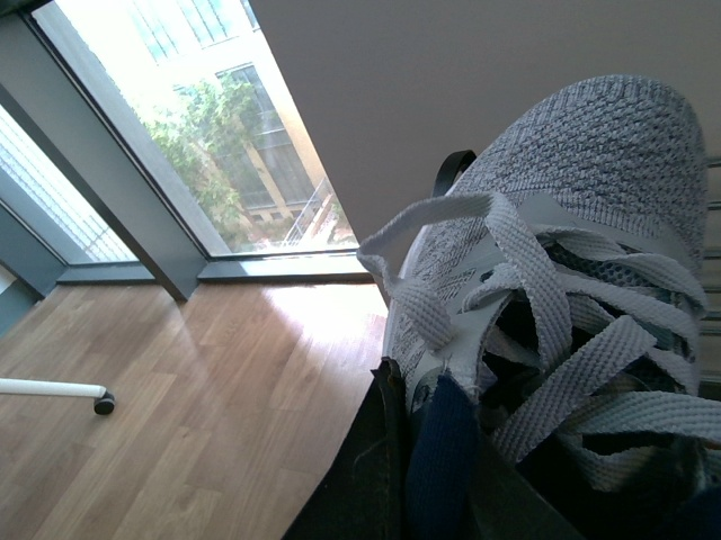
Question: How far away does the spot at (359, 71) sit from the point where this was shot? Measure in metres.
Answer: ~0.473 metres.

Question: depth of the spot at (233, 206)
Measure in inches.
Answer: ~56.5 inches.

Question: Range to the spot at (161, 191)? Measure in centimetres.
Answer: ~145.0 centimetres.

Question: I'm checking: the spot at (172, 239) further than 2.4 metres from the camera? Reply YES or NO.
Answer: NO.

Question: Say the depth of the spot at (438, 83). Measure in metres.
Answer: ~0.457 metres.

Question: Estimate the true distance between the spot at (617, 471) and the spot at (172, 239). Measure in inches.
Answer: ~63.9 inches.

